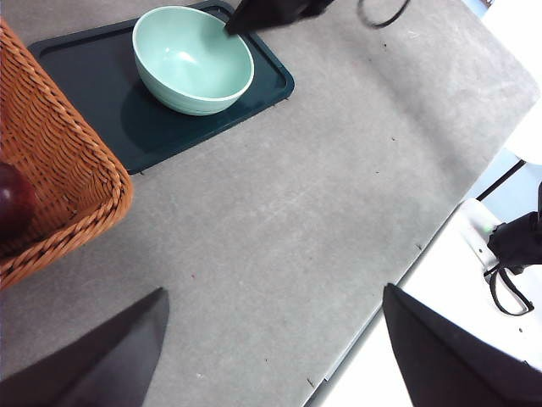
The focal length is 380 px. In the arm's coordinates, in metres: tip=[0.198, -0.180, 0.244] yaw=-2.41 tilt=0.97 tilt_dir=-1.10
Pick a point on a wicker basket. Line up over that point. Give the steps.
Wicker basket: pixel (81, 182)
Spot straight below the gripper: (179, 387)
Gap right in the picture ~ -0.102 m
Gap up in the picture ~ 0.138 m
Picture right, in the arm's axes = (cos(yaw), sin(yaw)) = (cos(-2.41), sin(-2.41)) = (-0.744, -0.668)
Picture up, in the arm's axes = (-sin(yaw), cos(yaw)) = (0.668, -0.744)
Move = gap right * picture right + gap up * picture up = -0.102 * (-0.744, -0.668) + 0.138 * (0.668, -0.744) = (0.168, -0.035) m
Goal = tip + move = (0.198, -0.180) + (0.168, -0.035) = (0.366, -0.215) m
Distance to move = sqrt(0.168**2 + (-0.035)**2) = 0.172 m
Lined up before the move (within 0.02 m)? 0.172 >= 0.02, so no
